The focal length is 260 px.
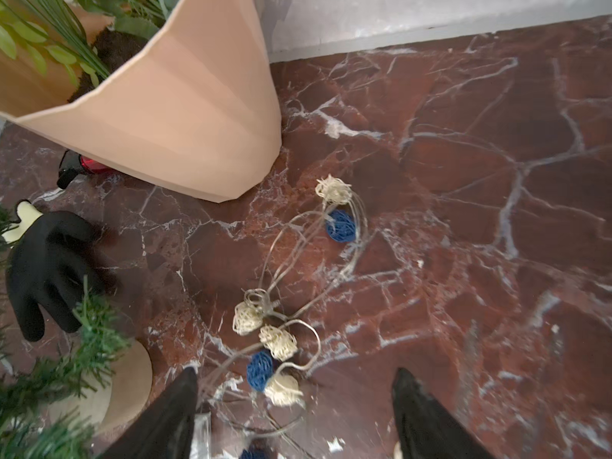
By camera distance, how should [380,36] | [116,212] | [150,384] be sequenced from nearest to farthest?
[150,384]
[380,36]
[116,212]

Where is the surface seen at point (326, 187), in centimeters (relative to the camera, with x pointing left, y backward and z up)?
(-1.9, -25.5, 3.8)

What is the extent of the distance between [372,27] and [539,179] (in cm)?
25.1

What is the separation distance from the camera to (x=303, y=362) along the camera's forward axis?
245 millimetres

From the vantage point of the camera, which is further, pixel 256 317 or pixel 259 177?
pixel 259 177

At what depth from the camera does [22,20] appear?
177 mm

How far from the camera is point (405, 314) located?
0.772ft

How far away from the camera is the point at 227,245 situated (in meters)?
0.296

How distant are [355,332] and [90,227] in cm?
35.6

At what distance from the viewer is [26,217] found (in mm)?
379

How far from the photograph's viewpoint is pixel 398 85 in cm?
29.7

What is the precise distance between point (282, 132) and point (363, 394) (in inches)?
10.80

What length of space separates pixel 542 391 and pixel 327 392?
0.162m

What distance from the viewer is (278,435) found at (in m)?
0.234

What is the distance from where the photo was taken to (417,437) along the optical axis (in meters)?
0.079

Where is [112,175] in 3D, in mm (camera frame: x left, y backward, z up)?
(292, -373, 75)

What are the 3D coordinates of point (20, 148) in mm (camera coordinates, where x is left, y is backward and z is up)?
(535, -454, 142)

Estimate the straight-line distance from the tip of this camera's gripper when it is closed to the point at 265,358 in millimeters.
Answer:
153

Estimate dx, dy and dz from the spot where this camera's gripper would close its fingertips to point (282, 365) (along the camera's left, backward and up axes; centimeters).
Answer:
(1.8, -14.6, -6.8)

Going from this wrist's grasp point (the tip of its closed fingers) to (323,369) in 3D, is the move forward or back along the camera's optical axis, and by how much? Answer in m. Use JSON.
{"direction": "forward", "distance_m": 0.145}

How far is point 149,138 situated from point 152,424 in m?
0.159

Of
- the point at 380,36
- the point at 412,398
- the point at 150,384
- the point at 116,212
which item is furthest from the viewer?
the point at 116,212

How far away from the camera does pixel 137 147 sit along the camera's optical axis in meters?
0.172

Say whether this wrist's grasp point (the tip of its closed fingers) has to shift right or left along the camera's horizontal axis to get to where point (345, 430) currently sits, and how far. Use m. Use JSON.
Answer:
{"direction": "right", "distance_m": 0.038}

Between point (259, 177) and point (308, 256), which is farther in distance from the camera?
point (259, 177)

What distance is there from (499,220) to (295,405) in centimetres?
24.1

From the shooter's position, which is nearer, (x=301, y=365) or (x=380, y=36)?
(x=301, y=365)
